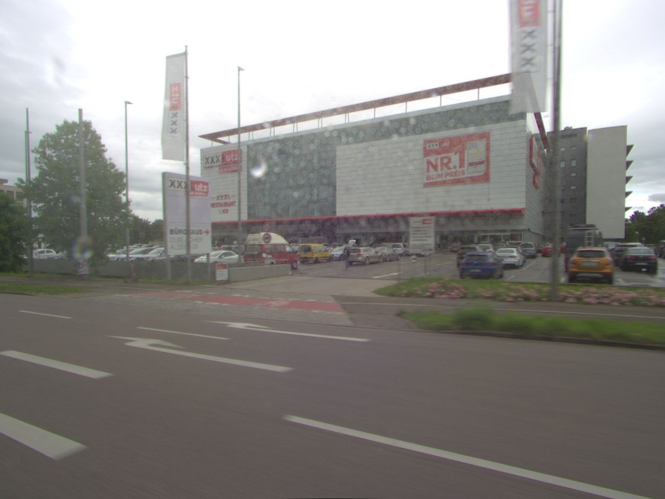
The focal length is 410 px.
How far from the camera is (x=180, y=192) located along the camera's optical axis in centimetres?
2212

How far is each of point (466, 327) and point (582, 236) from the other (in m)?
21.4

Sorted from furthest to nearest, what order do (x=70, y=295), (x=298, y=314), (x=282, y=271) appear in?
(x=282, y=271)
(x=70, y=295)
(x=298, y=314)

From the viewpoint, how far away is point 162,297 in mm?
15783

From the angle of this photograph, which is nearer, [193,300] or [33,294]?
[193,300]

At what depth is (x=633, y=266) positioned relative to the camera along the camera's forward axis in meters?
25.1

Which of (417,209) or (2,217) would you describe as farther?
(417,209)

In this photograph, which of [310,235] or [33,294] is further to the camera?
[310,235]

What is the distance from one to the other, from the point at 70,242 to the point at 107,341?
21.8 meters

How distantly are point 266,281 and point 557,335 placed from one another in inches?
618

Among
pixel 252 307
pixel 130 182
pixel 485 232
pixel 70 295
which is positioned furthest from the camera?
pixel 485 232

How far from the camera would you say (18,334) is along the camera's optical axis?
27.4ft

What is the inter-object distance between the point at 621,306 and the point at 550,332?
521cm

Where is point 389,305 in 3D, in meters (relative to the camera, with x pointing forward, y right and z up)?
(12.45, 1.75, -1.66)

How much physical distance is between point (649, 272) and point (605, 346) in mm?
22682

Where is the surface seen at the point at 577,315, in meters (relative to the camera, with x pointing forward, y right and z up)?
(9.92, 5.95, -1.55)

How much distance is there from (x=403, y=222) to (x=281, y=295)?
207ft

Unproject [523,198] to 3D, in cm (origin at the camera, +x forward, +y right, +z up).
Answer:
(6652, 3098, 797)

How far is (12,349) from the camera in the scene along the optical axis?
22.5 ft

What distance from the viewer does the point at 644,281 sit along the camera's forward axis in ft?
66.3

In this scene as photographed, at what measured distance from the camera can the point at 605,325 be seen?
27.1 feet

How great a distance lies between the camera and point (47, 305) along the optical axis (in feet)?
44.8

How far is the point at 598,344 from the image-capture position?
734 cm
